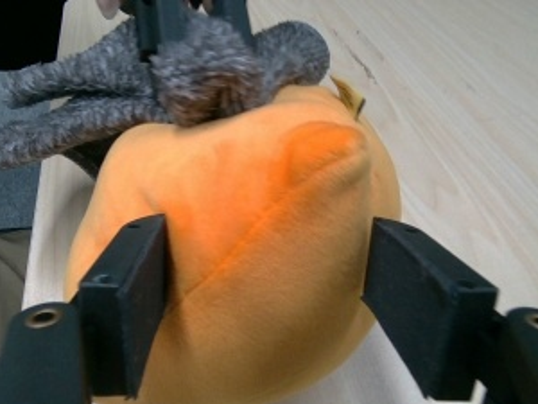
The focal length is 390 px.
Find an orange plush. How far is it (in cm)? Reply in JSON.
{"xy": [268, 182], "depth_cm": 8.7}
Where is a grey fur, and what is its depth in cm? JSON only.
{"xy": [208, 78], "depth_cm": 12.0}
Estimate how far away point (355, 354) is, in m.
0.18
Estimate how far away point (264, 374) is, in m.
0.09
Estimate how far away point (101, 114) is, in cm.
14.6
